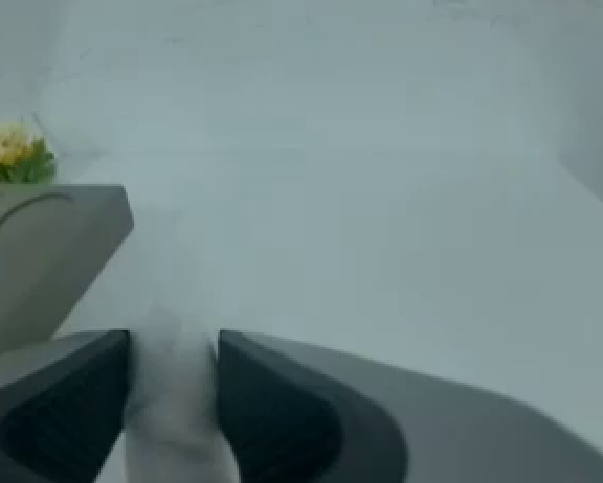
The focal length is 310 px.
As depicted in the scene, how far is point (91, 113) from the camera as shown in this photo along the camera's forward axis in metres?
0.403

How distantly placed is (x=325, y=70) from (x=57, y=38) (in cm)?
41.3

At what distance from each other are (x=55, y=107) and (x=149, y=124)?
19.5 cm

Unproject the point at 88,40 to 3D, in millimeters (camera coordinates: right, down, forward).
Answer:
(-292, -296, 329)

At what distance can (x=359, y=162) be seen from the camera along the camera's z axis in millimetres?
421

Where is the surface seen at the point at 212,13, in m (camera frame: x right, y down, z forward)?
(-0.091, -0.282, 0.321)

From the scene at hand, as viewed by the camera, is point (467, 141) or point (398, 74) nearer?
point (398, 74)

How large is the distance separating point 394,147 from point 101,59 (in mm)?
438

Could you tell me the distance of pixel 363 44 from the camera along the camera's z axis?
348mm

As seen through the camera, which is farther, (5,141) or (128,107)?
(128,107)

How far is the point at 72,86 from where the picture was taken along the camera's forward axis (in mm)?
372

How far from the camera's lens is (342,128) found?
0.413 metres

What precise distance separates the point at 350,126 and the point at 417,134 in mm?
87

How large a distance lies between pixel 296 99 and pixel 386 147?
0.439 feet

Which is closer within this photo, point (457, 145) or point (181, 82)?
point (181, 82)

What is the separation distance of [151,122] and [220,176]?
14.7 cm

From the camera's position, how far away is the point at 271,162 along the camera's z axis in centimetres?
42.5

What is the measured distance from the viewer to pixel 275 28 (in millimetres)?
336

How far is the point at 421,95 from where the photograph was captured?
1.254 ft

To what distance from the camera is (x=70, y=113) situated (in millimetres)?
402

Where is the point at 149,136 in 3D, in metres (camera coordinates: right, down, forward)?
(-0.225, -0.159, 0.427)
